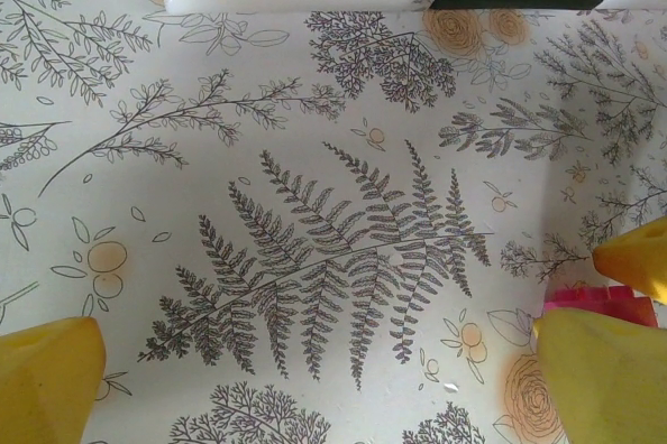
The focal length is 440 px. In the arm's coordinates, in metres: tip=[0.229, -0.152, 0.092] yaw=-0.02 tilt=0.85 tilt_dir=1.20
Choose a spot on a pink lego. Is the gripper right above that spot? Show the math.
Pink lego: pixel (600, 296)
Where the gripper would land: (243, 333)
Gap right in the picture ≈ 0.152 m
Gap up in the picture ≈ 0.012 m
Picture right, in the arm's axes = (cos(yaw), sin(yaw)) = (cos(-0.02), sin(-0.02)) = (1.000, -0.020)
Picture up, in the arm's axes = (-sin(yaw), cos(yaw)) = (0.020, 1.000)
Move = gap right · picture right + gap up · picture up = 0.152 · (1.000, -0.020) + 0.012 · (0.020, 1.000) = (0.152, 0.009) m
Target = tip + move = (0.229, -0.152) + (0.152, 0.009) = (0.381, -0.143) m
Length of the move = √(0.152² + 0.009²) = 0.152 m
Lined up (within 0.02 m)? 0.152 ≥ 0.02, so no
